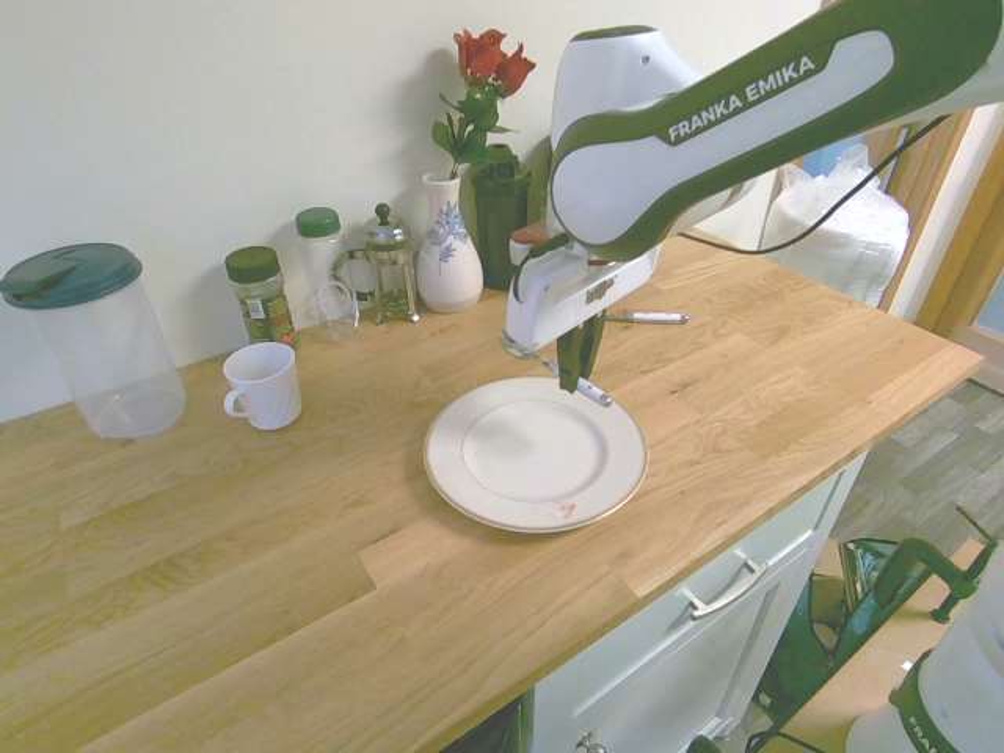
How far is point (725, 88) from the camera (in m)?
0.333
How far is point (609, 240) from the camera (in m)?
0.415
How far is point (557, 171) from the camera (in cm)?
41.9
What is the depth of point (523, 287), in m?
0.541
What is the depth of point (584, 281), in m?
0.584
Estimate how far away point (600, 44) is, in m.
0.457
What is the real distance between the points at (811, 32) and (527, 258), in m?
0.271
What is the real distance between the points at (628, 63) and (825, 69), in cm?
18.9
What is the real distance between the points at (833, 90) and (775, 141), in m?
0.034
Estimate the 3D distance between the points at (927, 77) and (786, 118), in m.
0.061
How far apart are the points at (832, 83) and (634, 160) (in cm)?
11.1
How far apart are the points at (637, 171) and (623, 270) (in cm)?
24.6
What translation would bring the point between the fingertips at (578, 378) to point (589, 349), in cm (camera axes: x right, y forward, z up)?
0.8, -3.2, 3.2
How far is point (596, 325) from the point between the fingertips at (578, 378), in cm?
7.4
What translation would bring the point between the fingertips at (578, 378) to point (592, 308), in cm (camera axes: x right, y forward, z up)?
0.4, -8.3, 7.0
